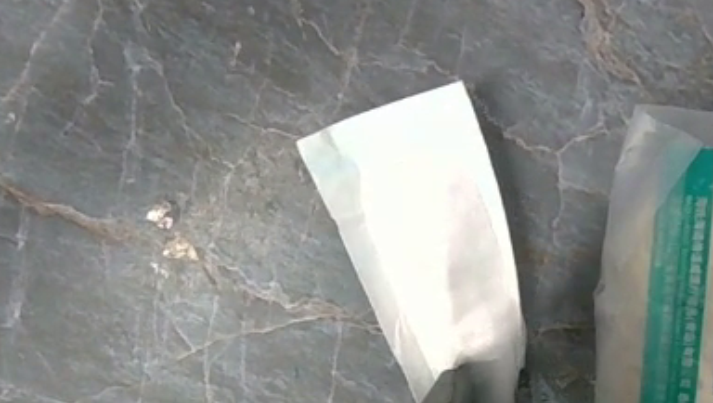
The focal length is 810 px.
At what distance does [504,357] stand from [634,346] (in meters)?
0.026

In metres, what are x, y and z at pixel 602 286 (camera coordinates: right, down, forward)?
(0.043, 0.015, 0.135)

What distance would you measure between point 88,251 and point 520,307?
82 millimetres

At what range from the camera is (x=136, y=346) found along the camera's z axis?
0.163 m

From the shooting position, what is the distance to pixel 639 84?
0.449 ft

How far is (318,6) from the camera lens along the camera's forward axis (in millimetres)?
147

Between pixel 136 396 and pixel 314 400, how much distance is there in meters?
0.035

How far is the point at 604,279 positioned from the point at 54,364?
10.8 centimetres

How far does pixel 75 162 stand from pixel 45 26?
24 millimetres

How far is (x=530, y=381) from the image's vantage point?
0.130 m

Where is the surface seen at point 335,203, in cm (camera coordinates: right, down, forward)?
(-0.3, 0.1, 15.1)

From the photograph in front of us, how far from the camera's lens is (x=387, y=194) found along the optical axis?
148 mm

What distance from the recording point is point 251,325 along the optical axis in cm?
15.7

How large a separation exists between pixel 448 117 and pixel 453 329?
0.127ft

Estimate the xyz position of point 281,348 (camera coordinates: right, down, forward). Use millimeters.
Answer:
(-14, 28, 157)

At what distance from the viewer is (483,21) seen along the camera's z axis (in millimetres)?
141

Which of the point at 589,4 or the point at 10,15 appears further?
the point at 10,15

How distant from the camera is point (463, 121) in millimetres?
143

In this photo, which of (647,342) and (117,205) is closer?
(647,342)

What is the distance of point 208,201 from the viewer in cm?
15.6

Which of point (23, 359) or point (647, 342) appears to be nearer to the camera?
point (647, 342)
